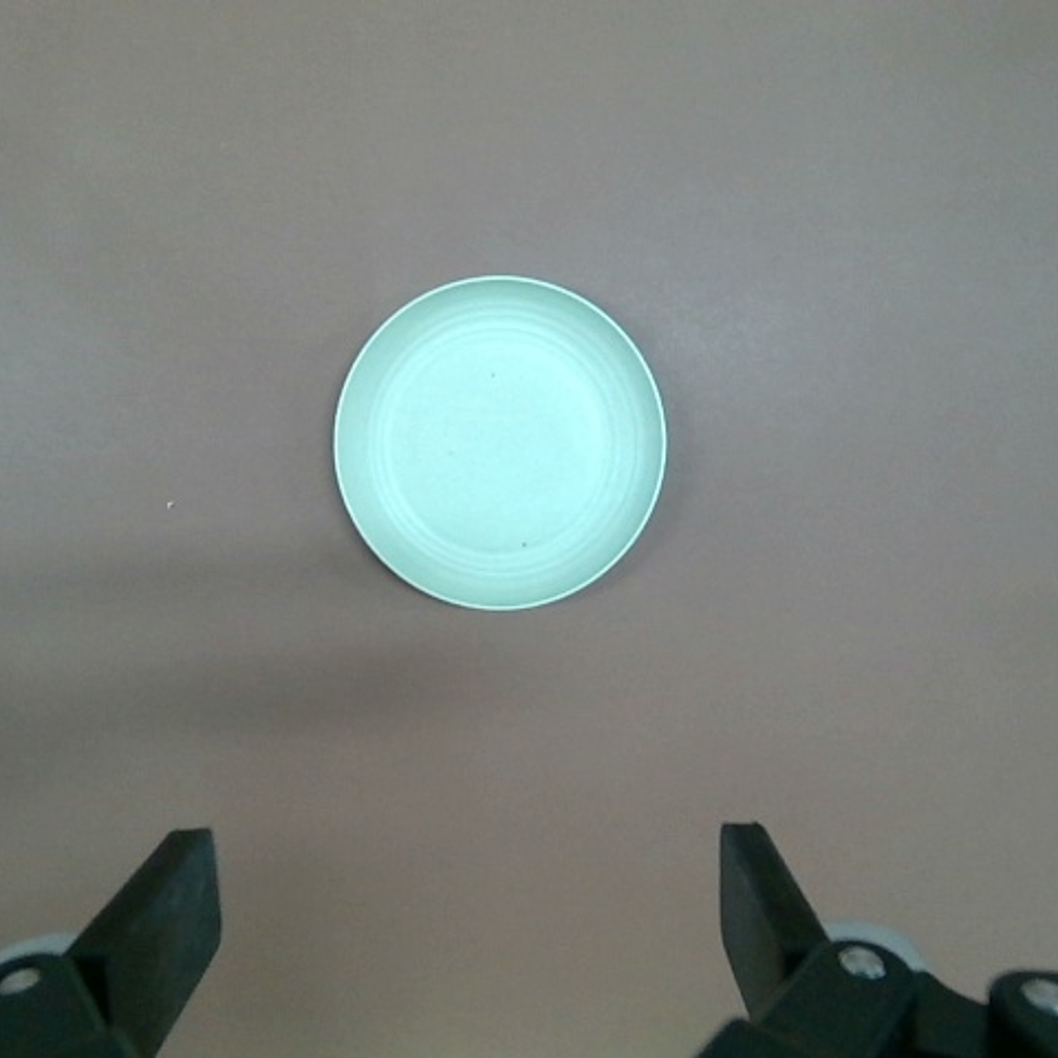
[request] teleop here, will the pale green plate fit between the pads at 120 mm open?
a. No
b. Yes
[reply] a
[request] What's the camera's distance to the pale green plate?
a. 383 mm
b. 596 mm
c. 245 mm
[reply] b
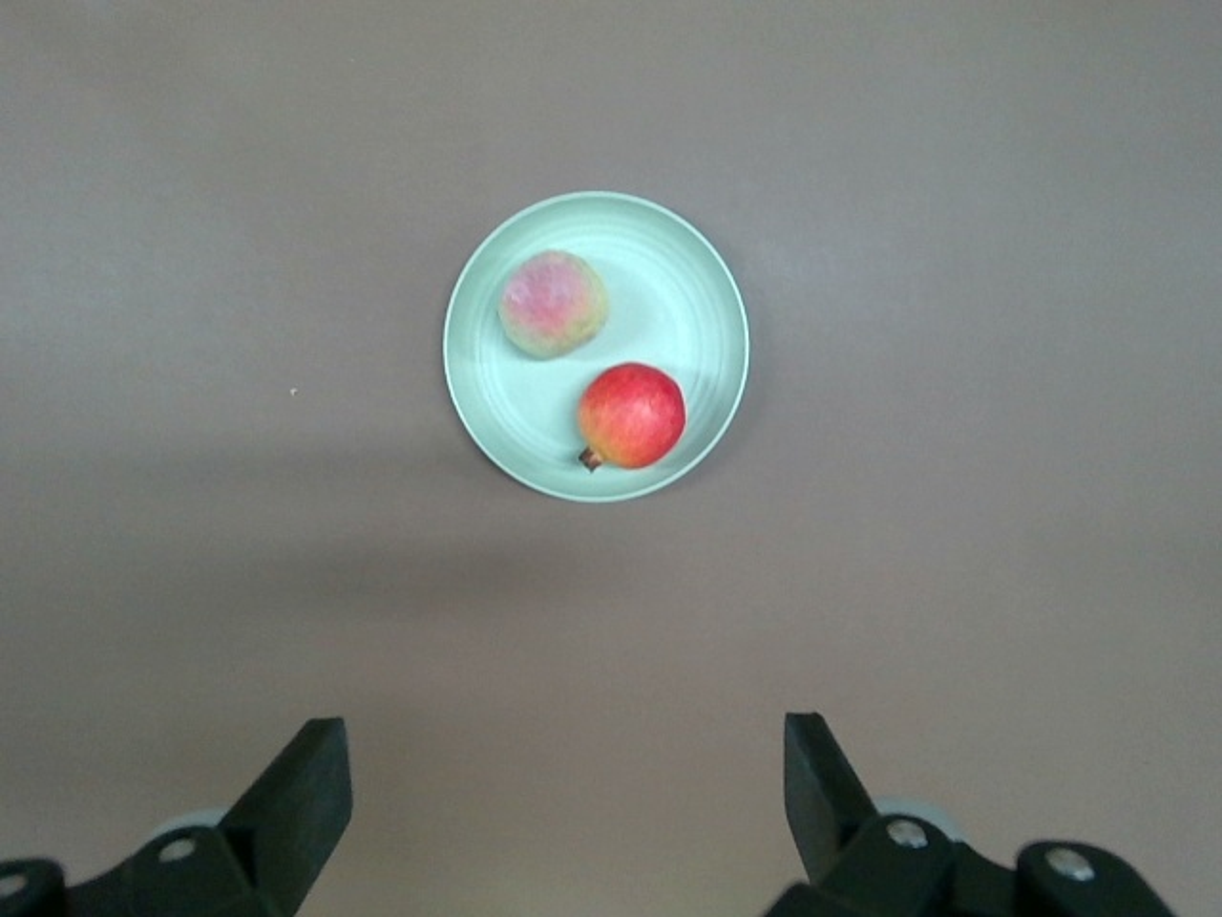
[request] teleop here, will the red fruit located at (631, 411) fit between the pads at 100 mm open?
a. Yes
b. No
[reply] a
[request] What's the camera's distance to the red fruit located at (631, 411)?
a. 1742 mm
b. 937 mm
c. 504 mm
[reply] c
